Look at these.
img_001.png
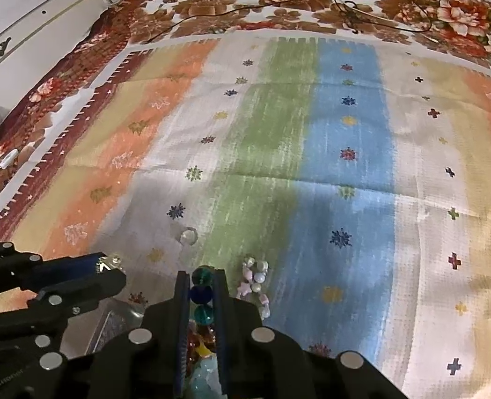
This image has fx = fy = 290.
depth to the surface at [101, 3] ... 36.0 inches
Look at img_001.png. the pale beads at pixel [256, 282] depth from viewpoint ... 10.9 inches
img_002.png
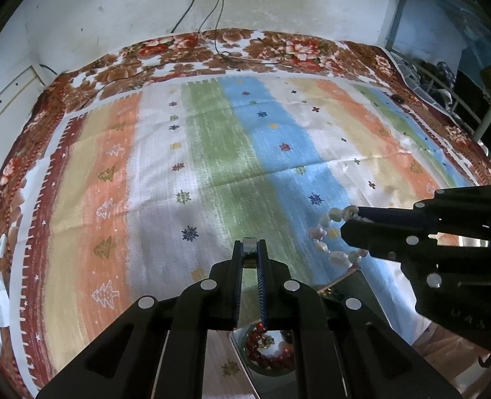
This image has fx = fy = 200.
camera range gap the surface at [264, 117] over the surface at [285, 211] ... 5.0 inches
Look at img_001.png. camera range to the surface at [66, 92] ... 24.1 inches
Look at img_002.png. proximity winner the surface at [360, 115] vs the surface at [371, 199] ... The surface at [371, 199]
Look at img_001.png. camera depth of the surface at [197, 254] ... 12.0 inches
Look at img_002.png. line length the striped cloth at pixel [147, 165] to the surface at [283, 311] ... 12.7 inches
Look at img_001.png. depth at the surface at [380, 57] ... 18.9 inches
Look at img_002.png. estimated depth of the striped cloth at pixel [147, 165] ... 12.3 inches
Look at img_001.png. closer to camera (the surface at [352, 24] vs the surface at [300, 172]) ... The surface at [300, 172]
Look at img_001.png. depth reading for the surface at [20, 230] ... 14.0 inches
